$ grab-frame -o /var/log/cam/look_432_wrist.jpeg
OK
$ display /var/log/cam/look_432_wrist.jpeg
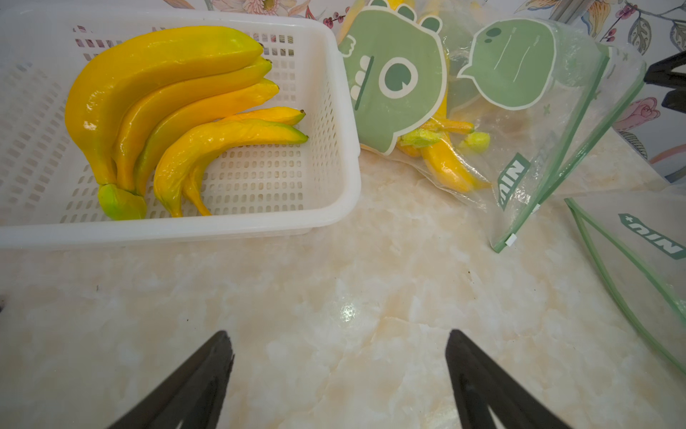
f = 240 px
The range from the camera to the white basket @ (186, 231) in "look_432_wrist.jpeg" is 16.3cm.
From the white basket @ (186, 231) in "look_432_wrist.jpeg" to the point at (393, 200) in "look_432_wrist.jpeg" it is 23.3cm.
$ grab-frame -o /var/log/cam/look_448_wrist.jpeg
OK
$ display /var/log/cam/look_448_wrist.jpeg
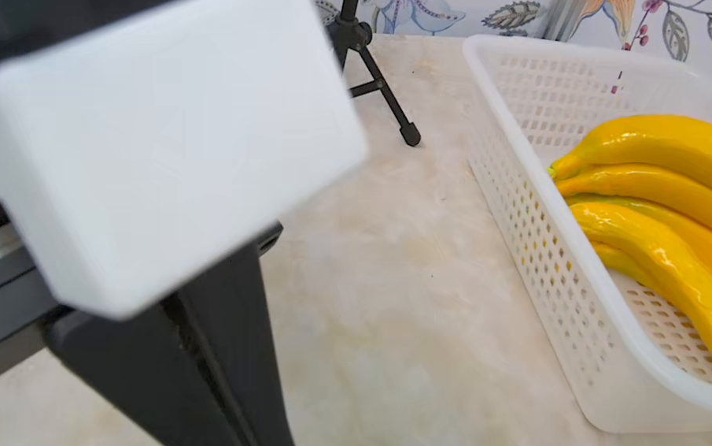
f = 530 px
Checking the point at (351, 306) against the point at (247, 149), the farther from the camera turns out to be the point at (351, 306).
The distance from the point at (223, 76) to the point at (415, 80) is 61.5cm.
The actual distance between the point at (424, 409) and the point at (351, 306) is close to 8.4cm.
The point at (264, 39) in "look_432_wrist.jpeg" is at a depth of 29.7cm.
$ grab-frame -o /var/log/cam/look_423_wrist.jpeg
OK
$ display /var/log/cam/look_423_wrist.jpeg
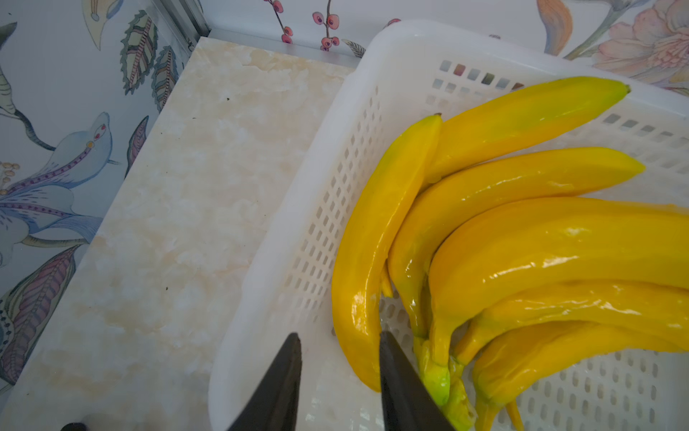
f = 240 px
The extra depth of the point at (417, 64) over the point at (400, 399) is 11.4cm.
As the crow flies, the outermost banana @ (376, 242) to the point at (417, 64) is 12.8cm.
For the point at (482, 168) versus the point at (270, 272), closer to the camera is the point at (270, 272).
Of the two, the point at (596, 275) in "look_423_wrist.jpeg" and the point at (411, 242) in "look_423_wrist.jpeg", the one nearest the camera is the point at (596, 275) in "look_423_wrist.jpeg".
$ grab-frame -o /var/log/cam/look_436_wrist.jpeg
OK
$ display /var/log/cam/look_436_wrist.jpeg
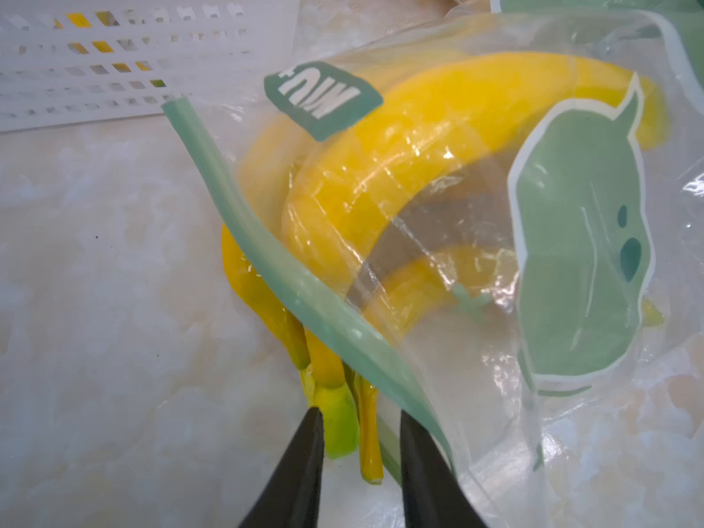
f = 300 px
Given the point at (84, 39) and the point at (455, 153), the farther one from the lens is the point at (84, 39).
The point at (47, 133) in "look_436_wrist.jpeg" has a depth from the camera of 19.5cm.
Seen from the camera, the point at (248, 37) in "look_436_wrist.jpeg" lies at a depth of 16.0cm.
